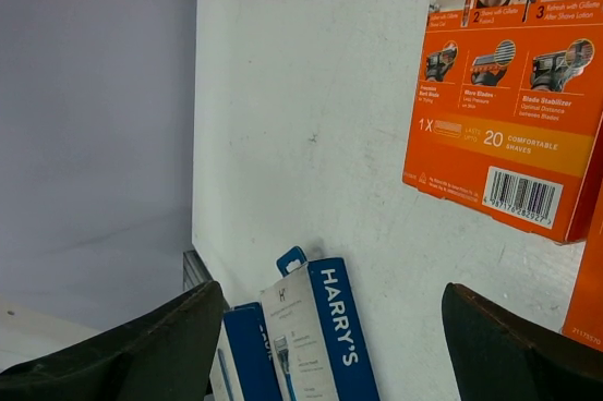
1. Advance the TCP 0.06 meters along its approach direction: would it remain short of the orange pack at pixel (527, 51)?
Yes
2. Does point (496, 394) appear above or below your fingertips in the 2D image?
Below
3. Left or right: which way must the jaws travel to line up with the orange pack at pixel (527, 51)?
right
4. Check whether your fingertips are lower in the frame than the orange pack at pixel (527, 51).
Yes
